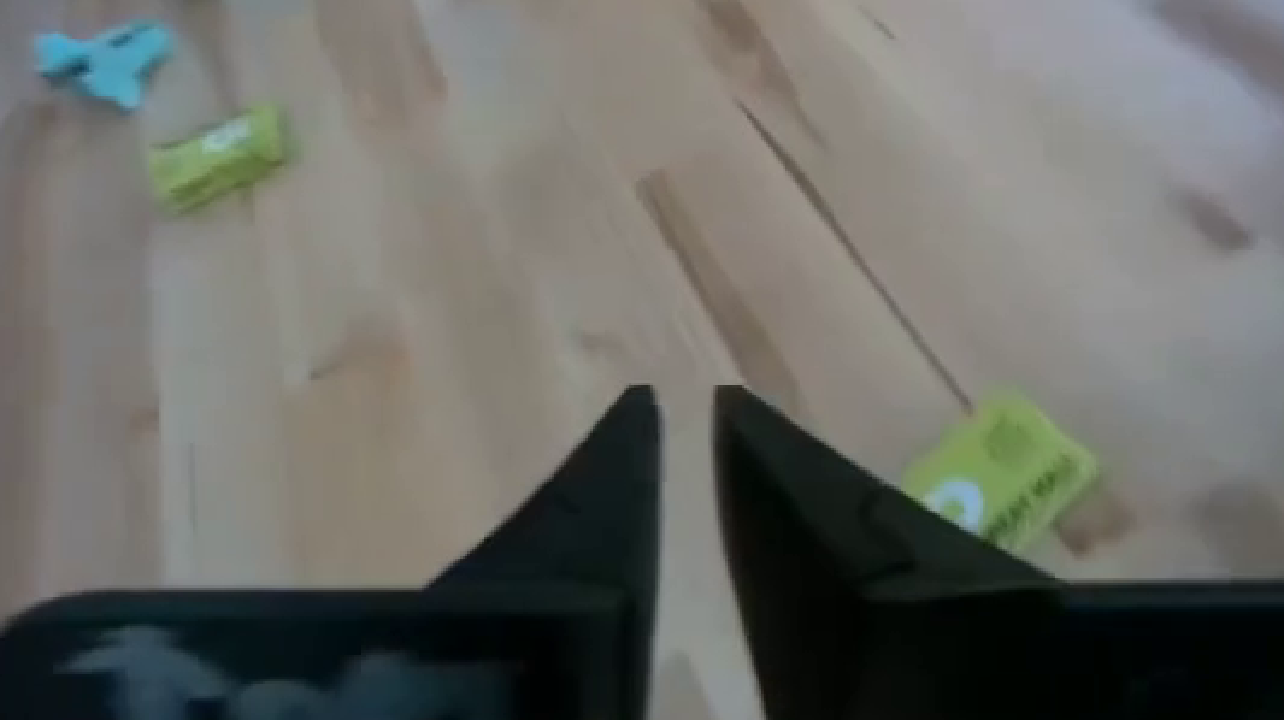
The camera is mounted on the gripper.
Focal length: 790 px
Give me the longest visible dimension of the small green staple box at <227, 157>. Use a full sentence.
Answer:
The estimate for the length of the small green staple box at <227, 157> is 2.1 inches.
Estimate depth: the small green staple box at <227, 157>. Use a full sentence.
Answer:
Seen from the camera, the small green staple box at <227, 157> lies at a depth of 11.9 inches.
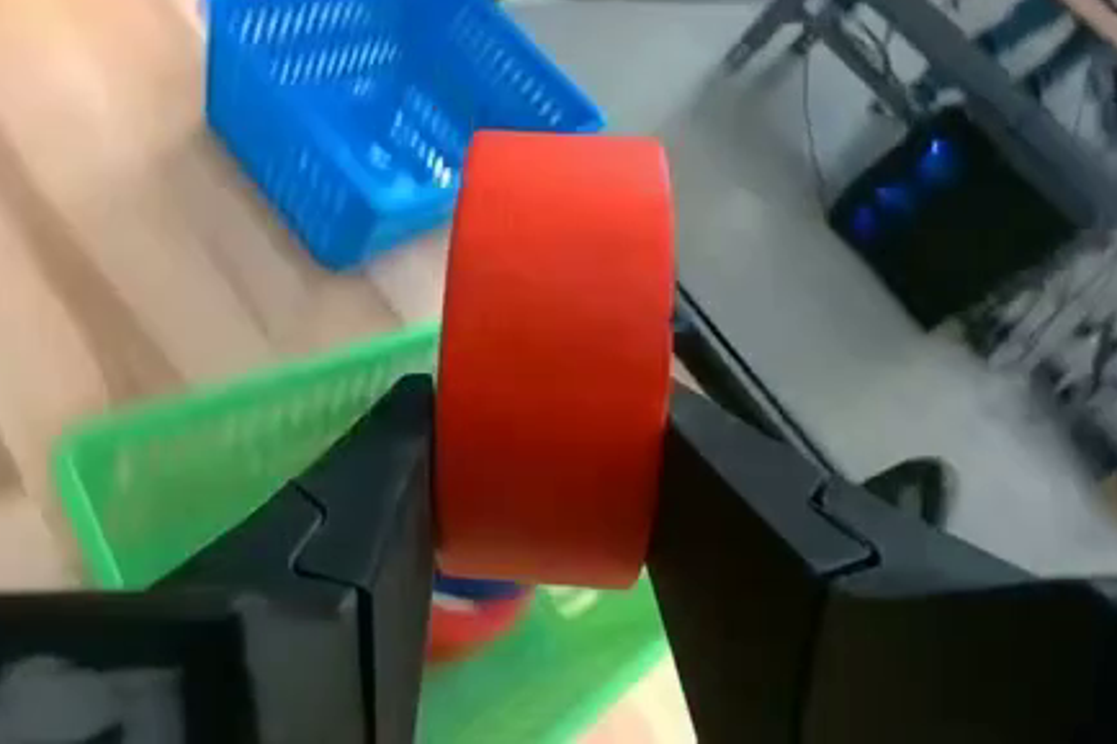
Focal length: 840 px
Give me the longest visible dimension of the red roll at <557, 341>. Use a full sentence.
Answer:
The estimate for the length of the red roll at <557, 341> is 2.1 inches.
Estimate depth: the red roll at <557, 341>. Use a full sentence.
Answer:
Seen from the camera, the red roll at <557, 341> lies at a depth of 3.5 inches.
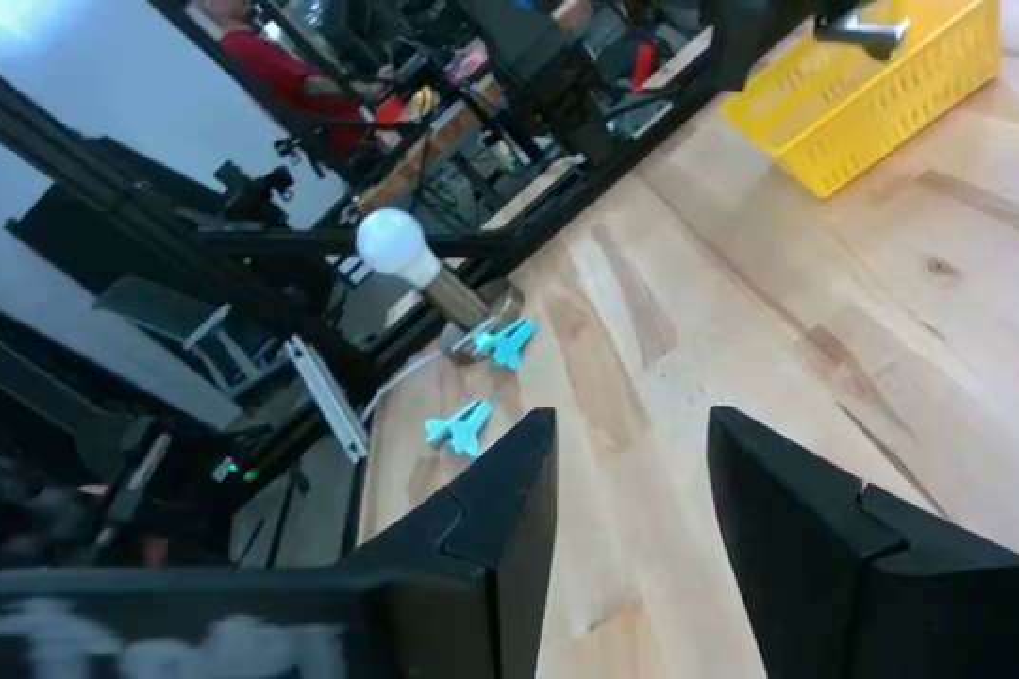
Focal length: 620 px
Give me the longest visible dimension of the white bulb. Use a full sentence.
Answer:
The estimate for the length of the white bulb is 3.1 inches.
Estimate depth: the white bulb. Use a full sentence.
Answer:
Seen from the camera, the white bulb lies at a depth of 21.0 inches.
